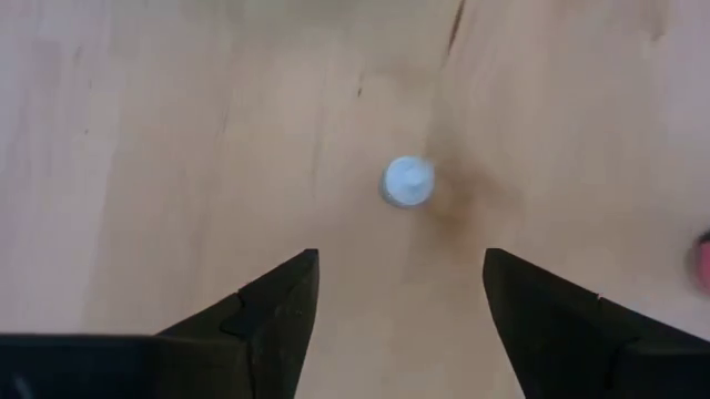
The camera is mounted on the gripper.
Q1. How far would my fingertips travel in a straight line to get to the small bottle at [407, 176], in cm? Tell me briefly.
A1. About 4.4 cm.

